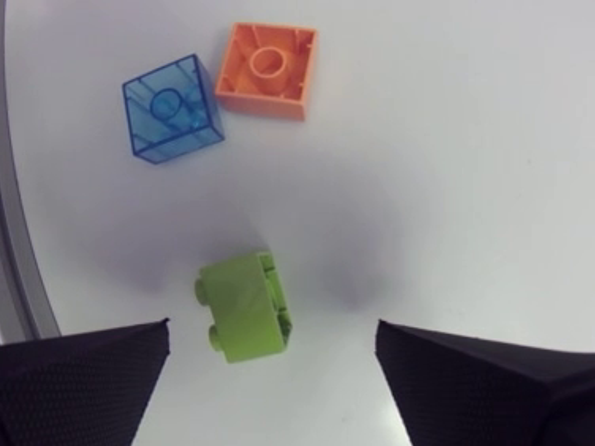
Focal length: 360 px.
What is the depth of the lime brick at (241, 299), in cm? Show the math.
True size: about 3.2 cm
Edges: (228, 257), (259, 356)
Apparent size = sqrt((259 - 228)^2 + (356 - 257)^2) = 104 px
Depth = focal length * true size / apparent size = 360 * 3.2 / 104 = 11.1 cm
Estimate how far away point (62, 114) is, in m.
0.150
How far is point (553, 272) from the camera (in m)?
0.123
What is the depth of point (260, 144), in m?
0.138
